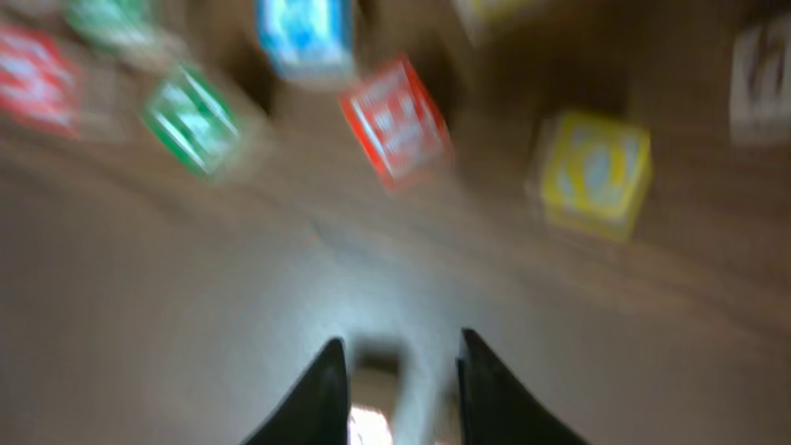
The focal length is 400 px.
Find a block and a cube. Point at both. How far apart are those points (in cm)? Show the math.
Block: pixel (393, 118), depth ≈ 14.1 cm
Cube: pixel (761, 51), depth ≈ 14.5 cm
Offset across the image ≈ 13.7 cm
Depth offset = 14.5 - 14.1 = 0.4 cm
Straight-line distance = sqrt(offset across the image^2 + depth offset^2) = sqrt(13.7^2 + 0.4^2) = 13.7 cm
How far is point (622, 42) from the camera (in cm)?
15.6
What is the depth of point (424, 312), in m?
0.183
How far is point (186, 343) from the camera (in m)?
0.202
